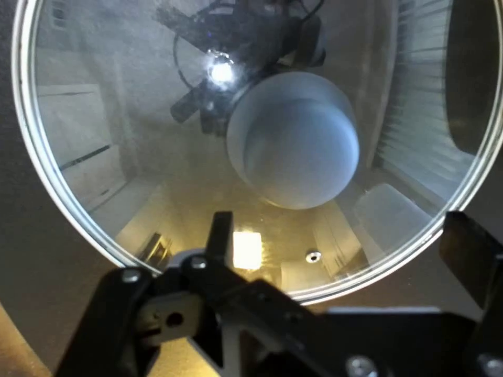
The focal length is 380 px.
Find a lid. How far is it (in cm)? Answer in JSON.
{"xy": [305, 114], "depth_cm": 16.9}
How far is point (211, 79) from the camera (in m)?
0.210
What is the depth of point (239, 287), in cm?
9.7
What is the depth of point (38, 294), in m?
0.260
